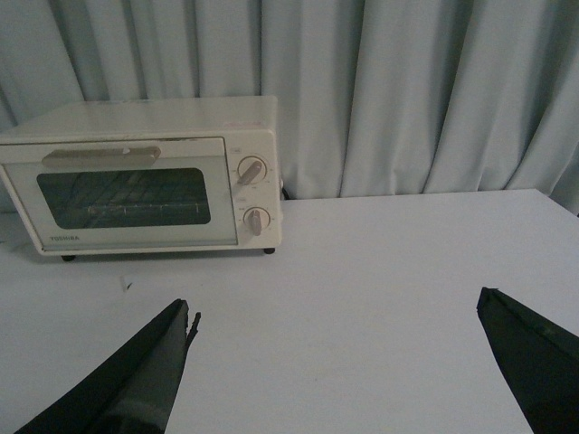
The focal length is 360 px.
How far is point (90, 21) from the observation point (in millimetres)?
470

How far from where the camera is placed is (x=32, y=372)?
0.382 meters

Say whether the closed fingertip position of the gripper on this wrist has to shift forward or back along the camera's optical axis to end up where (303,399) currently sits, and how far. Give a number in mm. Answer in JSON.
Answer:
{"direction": "forward", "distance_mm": 252}

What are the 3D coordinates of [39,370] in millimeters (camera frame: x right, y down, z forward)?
(-270, 160, 384)

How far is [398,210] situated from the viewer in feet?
2.166

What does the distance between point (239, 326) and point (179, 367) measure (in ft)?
1.164

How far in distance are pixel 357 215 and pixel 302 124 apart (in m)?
0.190

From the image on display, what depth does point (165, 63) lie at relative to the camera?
51.4 centimetres

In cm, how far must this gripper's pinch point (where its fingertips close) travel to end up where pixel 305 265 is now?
43.2

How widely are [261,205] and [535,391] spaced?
1.322 feet

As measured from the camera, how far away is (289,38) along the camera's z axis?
0.507 metres

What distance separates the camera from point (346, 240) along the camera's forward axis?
583 millimetres

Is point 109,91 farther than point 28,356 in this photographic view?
Yes

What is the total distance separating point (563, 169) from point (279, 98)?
1.735 ft

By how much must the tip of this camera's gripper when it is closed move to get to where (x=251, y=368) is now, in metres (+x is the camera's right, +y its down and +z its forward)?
(-0.050, 0.135, 0.283)

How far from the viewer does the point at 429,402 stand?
346mm

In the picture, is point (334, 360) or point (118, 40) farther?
point (118, 40)

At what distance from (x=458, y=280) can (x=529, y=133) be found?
0.330 m

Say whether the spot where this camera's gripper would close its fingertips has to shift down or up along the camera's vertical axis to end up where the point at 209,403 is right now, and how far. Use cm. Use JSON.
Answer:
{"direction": "down", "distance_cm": 15.6}

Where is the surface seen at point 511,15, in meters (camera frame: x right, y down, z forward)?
(0.314, -0.292, 0.506)

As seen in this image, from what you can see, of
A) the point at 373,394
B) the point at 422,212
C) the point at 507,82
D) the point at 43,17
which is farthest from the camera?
the point at 422,212

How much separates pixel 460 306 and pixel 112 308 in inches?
17.52

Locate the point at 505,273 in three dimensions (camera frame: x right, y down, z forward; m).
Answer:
(0.305, 0.074, 0.506)

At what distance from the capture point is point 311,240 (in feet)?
1.923

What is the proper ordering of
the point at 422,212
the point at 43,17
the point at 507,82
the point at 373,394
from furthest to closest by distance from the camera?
the point at 422,212
the point at 507,82
the point at 43,17
the point at 373,394

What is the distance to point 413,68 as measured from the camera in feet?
1.795
